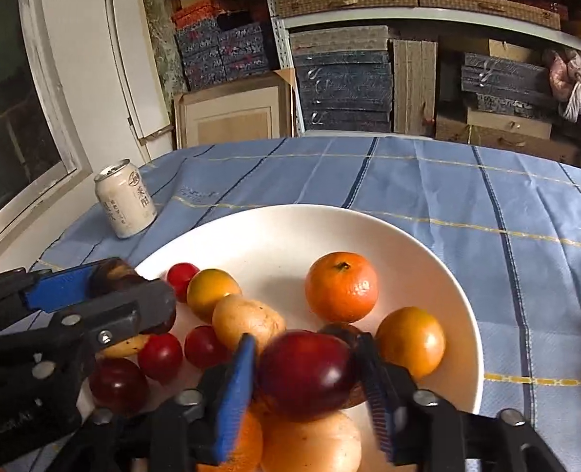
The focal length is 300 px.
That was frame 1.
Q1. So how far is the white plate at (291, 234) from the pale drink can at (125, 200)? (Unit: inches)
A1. about 8.6 inches

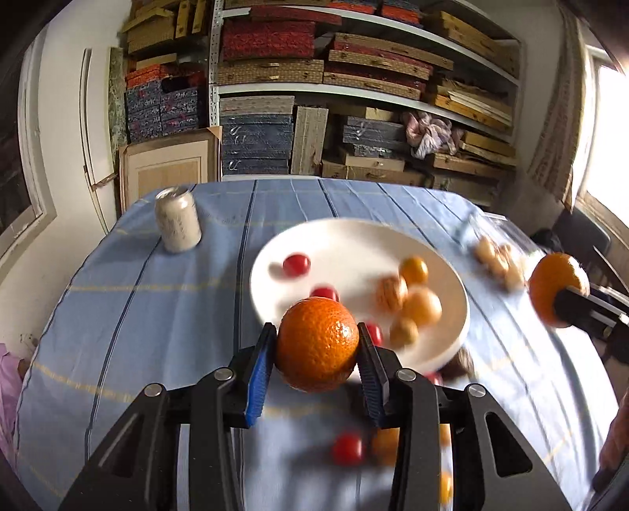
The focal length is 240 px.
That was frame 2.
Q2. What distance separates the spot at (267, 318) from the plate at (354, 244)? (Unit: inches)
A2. about 7.4 inches

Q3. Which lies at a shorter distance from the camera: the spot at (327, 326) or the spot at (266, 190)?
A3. the spot at (327, 326)

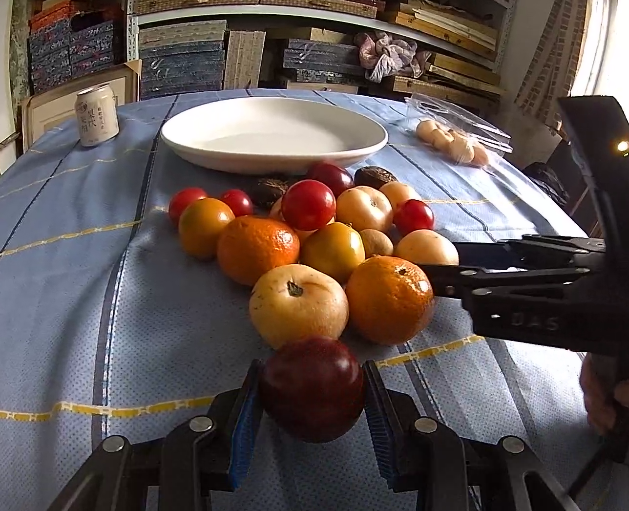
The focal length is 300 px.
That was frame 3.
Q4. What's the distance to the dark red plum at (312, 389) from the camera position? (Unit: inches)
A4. about 3.4 inches

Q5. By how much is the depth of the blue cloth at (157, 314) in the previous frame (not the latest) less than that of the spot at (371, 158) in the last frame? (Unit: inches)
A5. 4.6 inches

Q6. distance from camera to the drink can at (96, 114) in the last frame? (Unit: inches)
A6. about 12.1 inches

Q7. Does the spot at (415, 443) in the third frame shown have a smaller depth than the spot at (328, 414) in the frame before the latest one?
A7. yes

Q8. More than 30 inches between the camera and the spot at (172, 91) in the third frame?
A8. yes

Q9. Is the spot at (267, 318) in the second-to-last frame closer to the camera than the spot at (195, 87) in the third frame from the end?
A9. yes

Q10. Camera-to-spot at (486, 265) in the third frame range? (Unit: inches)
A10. about 7.3 inches

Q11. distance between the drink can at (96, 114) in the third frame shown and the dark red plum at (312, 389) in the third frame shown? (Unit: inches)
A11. about 17.8 inches

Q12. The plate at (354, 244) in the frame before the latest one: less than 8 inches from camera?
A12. no

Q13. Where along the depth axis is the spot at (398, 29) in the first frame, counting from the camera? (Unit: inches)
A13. about 35.8 inches

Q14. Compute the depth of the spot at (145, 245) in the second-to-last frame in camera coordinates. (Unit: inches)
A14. about 13.3 inches

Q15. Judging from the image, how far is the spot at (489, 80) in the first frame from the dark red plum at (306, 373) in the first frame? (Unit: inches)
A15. about 45.5 inches

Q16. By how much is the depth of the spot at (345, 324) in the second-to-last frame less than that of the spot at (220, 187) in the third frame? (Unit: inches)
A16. 5.9 inches

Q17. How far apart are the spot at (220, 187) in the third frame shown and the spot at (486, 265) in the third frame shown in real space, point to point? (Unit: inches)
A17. about 8.8 inches

